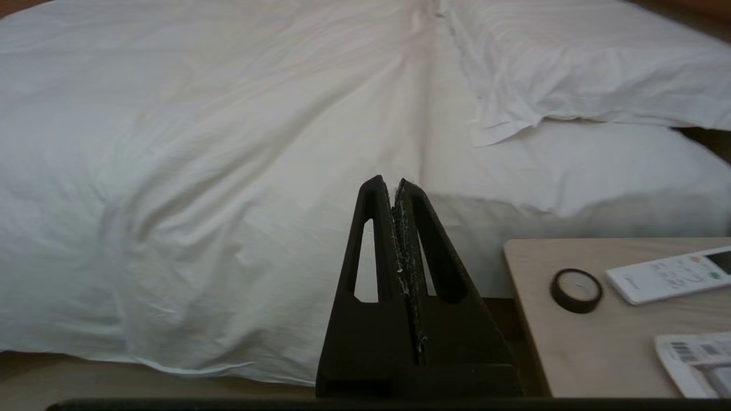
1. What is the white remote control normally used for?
It is used to operate a device, such as an air conditioner, from a distance.
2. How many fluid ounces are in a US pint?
16 fluid ounces
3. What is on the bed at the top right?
A white pillow
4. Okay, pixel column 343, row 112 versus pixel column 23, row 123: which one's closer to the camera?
Looks like pixel column 343, row 112.
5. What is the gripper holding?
The gripper is closed and isn't holding anything.
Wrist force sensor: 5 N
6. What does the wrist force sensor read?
The wrist force sensor reads 5 N.
